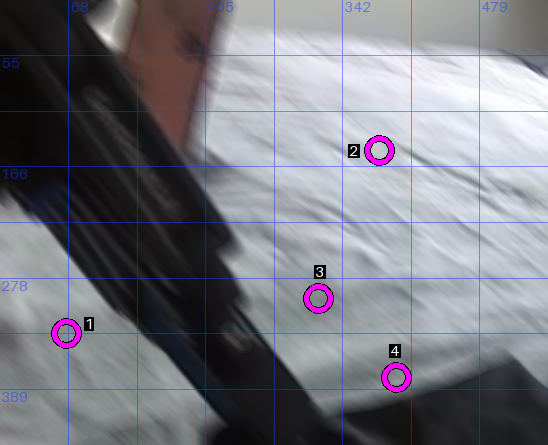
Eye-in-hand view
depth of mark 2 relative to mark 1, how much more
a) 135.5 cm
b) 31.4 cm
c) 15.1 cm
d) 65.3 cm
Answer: b)
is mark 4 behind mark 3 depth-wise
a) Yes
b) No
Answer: b)
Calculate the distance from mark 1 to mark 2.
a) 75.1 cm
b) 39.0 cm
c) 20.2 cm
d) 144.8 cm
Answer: b)
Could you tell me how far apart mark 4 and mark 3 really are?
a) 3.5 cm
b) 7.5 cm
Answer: b)
